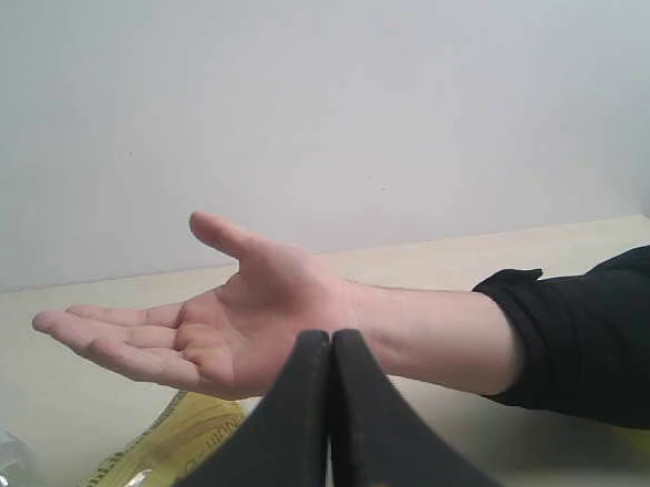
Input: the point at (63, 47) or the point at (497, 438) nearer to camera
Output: the point at (497, 438)
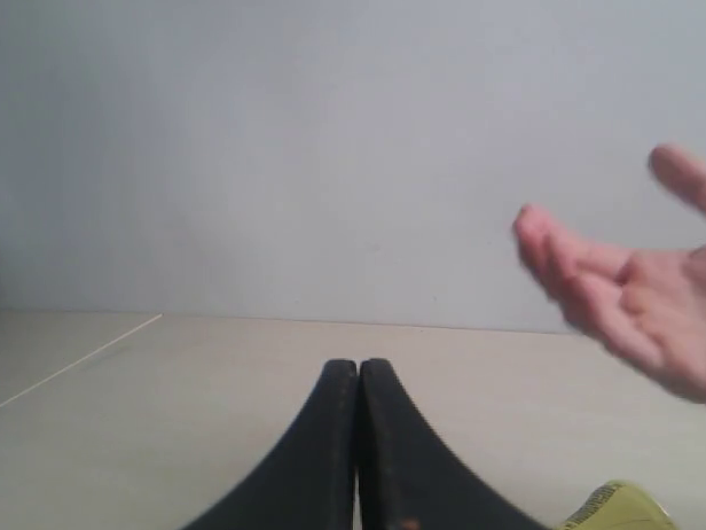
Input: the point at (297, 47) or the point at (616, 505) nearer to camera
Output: the point at (616, 505)
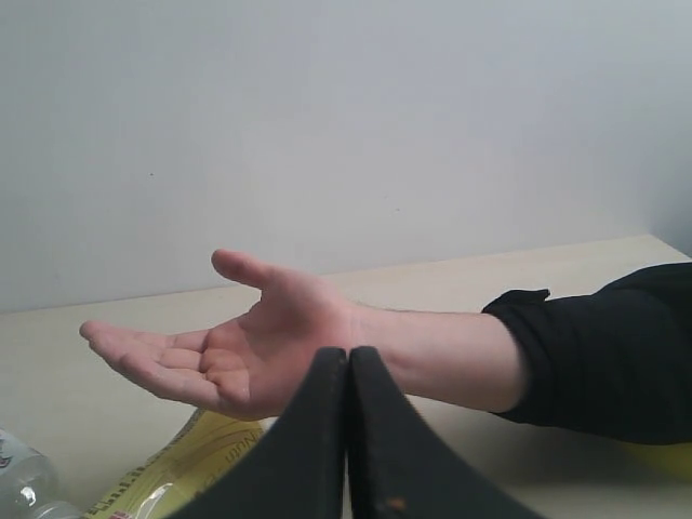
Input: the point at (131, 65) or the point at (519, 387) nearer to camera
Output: the point at (519, 387)
